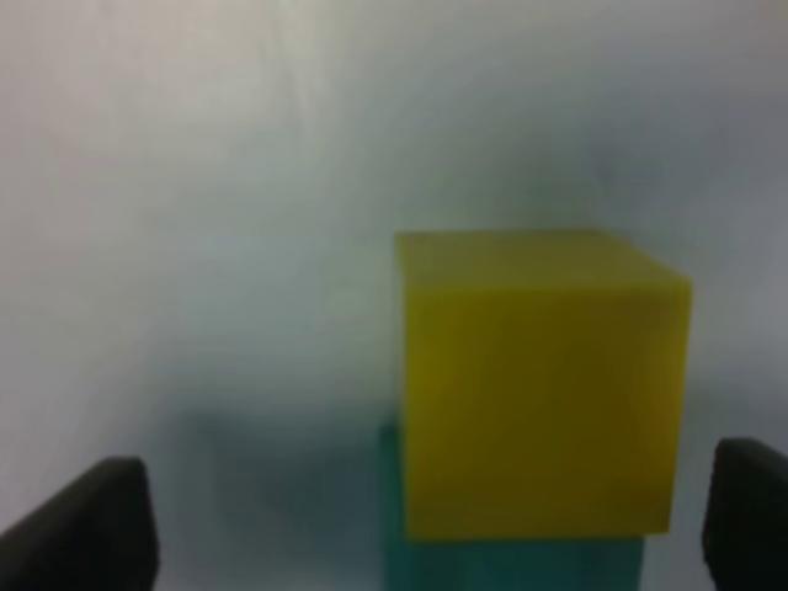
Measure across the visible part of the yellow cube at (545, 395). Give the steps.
Physical size ~ 5.1 cm
Endpoints: (543, 232), (547, 537)
Size in pixels = sqrt((547 - 543)**2 + (537 - 232)**2) = 305 px
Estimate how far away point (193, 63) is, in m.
0.122
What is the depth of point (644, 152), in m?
0.134
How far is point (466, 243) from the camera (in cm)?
12.7
